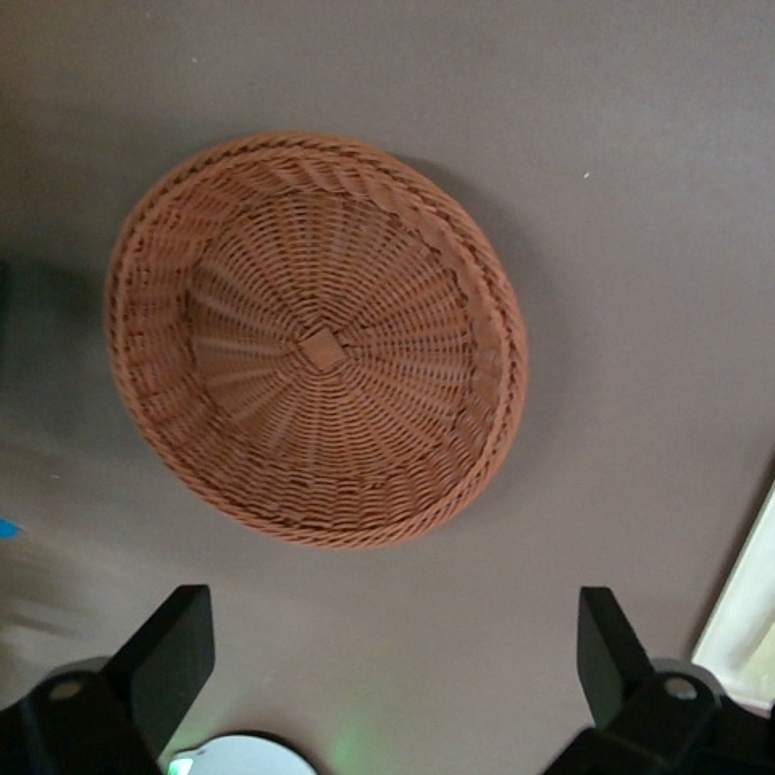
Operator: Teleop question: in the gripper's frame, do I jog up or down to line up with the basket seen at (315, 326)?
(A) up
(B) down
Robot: A
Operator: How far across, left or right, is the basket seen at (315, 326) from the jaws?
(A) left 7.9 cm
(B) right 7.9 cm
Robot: A
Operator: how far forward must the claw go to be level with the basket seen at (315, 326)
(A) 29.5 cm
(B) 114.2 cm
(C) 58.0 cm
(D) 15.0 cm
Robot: A
